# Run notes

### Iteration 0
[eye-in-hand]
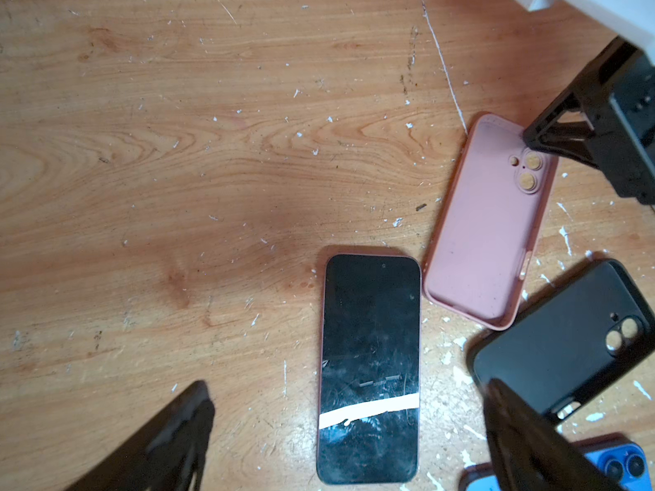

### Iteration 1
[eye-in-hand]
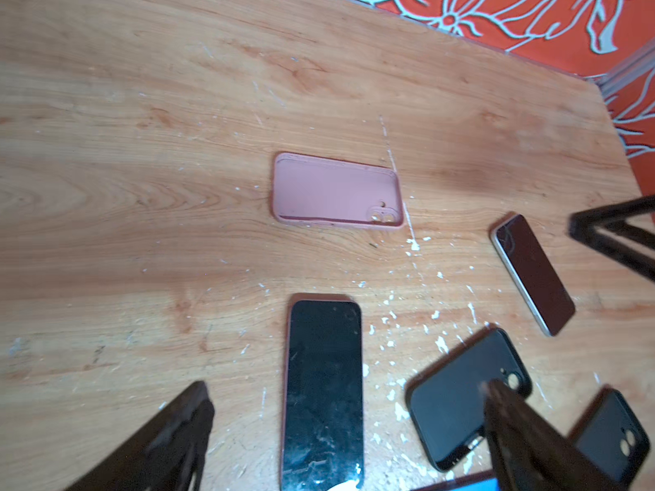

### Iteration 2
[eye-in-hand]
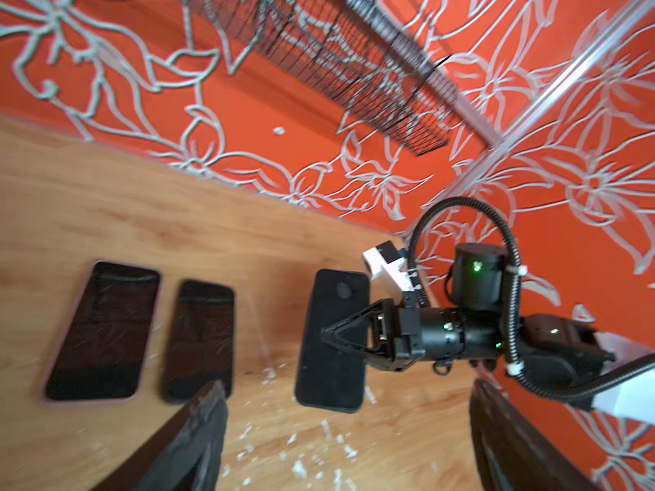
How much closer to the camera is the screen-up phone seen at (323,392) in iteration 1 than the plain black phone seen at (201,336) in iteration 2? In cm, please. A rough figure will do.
10

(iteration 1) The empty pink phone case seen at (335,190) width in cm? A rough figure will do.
8

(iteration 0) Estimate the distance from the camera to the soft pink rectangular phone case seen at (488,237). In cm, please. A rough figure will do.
22

